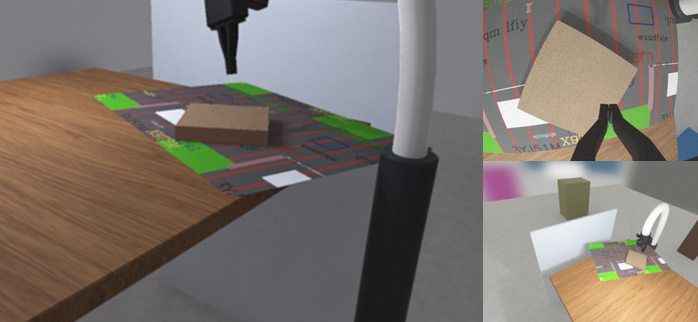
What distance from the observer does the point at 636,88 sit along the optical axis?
25.5 centimetres

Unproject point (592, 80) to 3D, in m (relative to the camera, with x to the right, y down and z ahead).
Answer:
(0.002, -0.001, 0.202)

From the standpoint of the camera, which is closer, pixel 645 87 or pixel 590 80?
pixel 590 80

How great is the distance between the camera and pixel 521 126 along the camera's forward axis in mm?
225

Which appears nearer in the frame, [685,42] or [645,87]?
[645,87]

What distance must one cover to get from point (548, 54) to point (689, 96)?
7.230ft

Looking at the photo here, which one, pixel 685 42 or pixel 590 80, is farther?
pixel 685 42

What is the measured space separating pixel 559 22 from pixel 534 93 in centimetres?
11.9

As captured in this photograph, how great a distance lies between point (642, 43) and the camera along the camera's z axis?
0.235 meters

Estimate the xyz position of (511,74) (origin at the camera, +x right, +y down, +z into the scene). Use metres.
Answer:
(-0.150, -0.013, 0.201)

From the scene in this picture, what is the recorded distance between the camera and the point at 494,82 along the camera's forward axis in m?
0.196

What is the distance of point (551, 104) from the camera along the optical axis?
0.198 metres

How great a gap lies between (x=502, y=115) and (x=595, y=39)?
0.248 meters

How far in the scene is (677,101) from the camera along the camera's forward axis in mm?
1520

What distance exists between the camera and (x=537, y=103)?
0.193 metres

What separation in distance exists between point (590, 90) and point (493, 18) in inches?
9.39

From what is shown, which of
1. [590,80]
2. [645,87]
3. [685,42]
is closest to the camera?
[590,80]

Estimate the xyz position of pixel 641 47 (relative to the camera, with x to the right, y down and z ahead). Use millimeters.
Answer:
(105, -69, 236)

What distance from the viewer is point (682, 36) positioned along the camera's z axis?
1.303 metres

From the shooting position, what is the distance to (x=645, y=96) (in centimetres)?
26.4

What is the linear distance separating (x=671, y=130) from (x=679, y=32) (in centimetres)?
158.0

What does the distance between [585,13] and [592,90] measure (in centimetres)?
14.0

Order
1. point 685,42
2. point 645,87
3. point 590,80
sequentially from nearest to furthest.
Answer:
point 590,80
point 645,87
point 685,42
